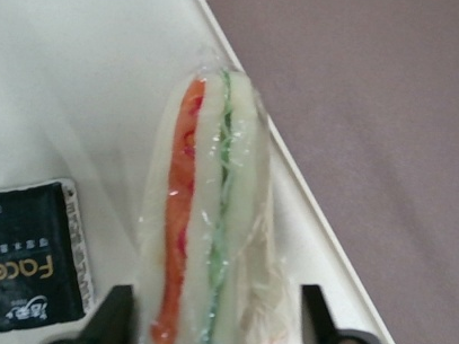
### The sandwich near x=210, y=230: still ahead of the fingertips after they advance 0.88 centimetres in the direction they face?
yep

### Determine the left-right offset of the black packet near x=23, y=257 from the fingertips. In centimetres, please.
From here, 10.6 centimetres left.

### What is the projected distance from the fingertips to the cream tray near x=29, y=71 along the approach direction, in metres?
0.104 metres ahead.

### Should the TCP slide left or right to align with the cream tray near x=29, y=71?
Left for the cream tray near x=29, y=71.

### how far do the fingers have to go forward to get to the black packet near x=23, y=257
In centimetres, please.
6.6 centimetres forward.

